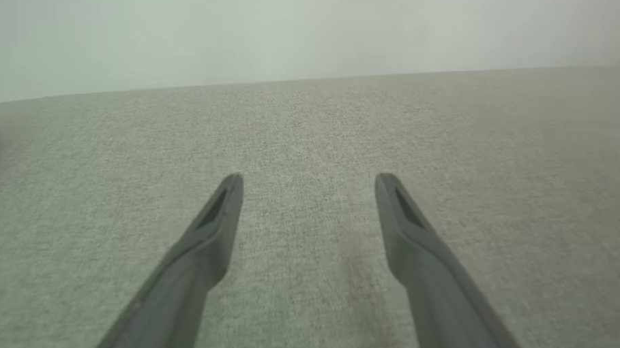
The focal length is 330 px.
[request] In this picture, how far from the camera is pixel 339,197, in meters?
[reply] 0.159
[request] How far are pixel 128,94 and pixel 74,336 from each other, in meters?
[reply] 0.230
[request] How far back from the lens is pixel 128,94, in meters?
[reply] 0.283
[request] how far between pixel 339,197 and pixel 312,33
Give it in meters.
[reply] 0.347
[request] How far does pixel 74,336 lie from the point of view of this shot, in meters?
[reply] 0.107
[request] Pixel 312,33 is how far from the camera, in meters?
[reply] 0.443
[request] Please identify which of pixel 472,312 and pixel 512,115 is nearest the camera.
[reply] pixel 472,312
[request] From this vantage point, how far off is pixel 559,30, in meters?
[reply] 0.500
